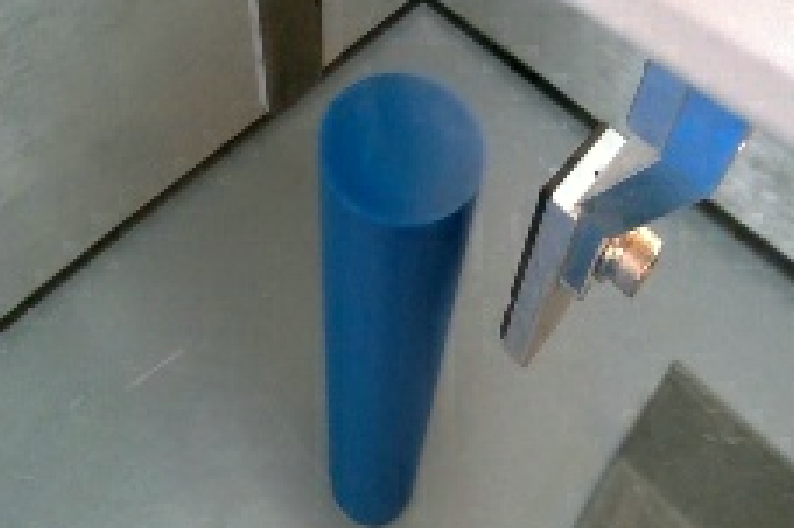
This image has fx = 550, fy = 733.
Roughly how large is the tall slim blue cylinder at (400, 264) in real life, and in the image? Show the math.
Real size ≈ 14.6 cm
Edges: (400, 75), (400, 512)
Size in the image = 512 - 75 = 437 px
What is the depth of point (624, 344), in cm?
28.6
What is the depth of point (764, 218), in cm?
30.9
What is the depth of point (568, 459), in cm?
25.6
